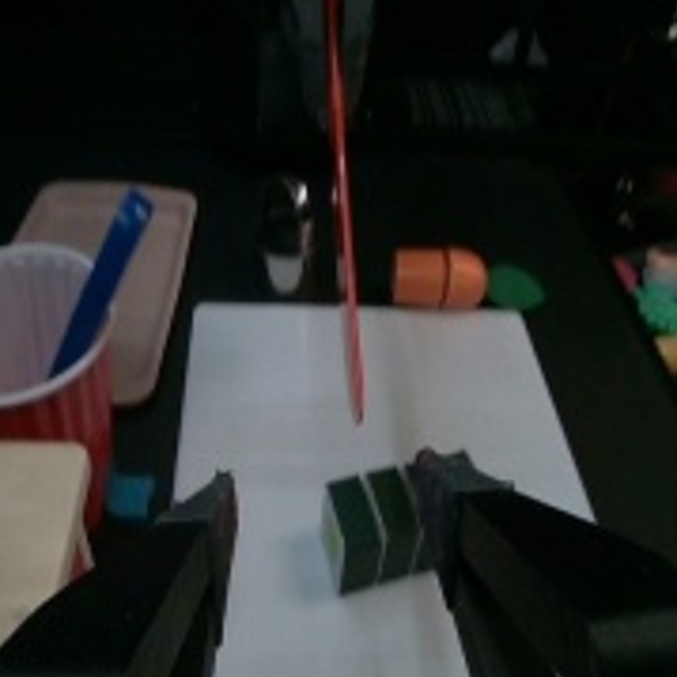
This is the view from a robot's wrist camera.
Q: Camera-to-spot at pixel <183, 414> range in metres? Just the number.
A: 0.386
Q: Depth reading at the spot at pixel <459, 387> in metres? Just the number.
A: 0.423
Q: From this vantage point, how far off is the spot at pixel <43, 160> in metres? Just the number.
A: 0.578
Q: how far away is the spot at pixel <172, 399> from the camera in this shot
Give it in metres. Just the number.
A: 0.393
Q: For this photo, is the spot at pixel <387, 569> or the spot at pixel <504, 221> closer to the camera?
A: spot at pixel <387, 569>
